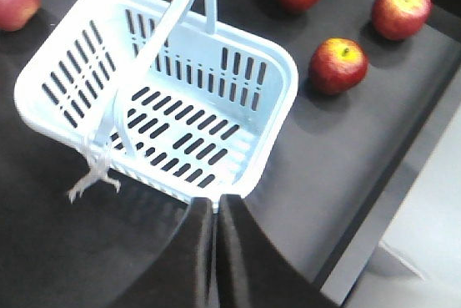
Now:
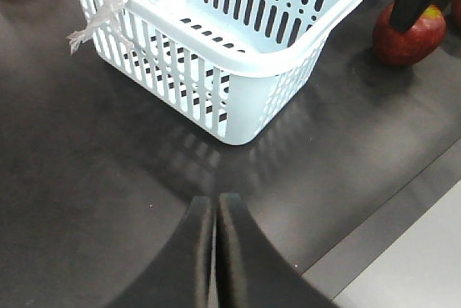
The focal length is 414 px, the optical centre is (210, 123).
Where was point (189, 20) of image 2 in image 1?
[148, 88]
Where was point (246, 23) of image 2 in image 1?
[200, 87]
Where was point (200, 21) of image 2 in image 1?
[158, 87]
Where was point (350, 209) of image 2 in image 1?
[315, 244]
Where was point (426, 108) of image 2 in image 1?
[361, 129]
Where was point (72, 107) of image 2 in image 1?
[72, 209]
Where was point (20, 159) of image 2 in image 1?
[46, 271]
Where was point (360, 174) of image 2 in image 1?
[318, 209]
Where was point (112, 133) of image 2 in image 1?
[113, 226]
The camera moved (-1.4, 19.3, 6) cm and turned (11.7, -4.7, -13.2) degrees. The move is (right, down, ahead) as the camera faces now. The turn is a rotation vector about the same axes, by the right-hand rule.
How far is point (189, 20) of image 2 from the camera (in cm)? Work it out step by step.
In image 1: (148, 88)
Lens distortion: small
With the camera's turn undone = (148, 88) rotated by (-11.7, 4.7, 13.2) degrees = (182, 163)
Parallax in y = 163 - 20 = 143 px
Pixels from centre = 163 - 123 = 40 px
Depth = (focal length * move down - pixels from centre * move ahead) / parallax = (414 * 19.3 - 40 * 6) / 143 = (7990.2 - 240) / 143 = 7750.2 / 143 = 54.2 cm
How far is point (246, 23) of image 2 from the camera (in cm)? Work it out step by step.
In image 1: (200, 87)
Lens distortion: small
With the camera's turn undone = (200, 87) rotated by (-11.7, 4.7, 13.2) degrees = (233, 174)
Parallax in y = 174 - 23 = 151 px
Pixels from centre = 174 - 123 = 51 px
Depth = (focal length * move down - pixels from centre * move ahead) / parallax = (414 * 19.3 - 51 * 6) / 151 = (7990.2 - 306) / 151 = 7684.2 / 151 = 50.9 cm
